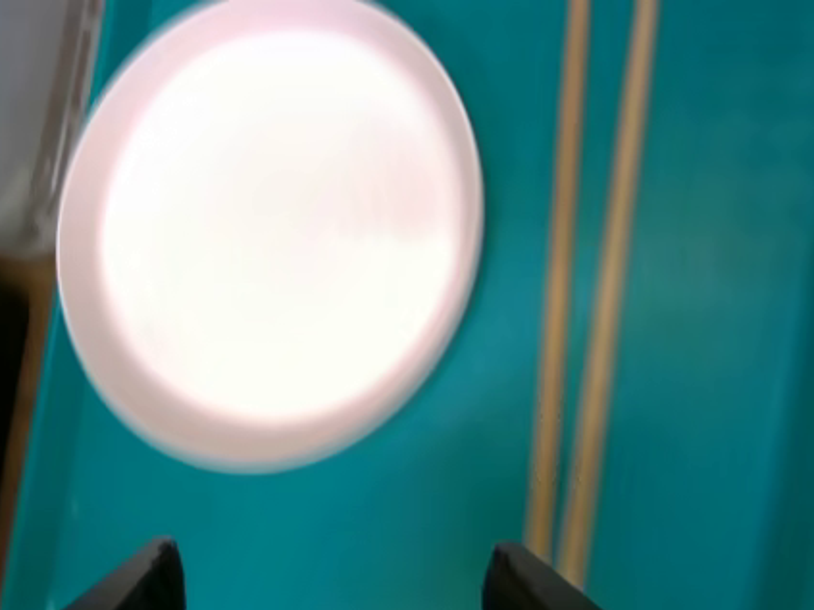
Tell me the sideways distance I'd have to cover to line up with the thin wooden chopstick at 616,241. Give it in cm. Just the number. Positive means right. +9.6
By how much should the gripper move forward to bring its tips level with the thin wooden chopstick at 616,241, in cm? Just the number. 13.5
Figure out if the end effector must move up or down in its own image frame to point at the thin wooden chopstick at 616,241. up
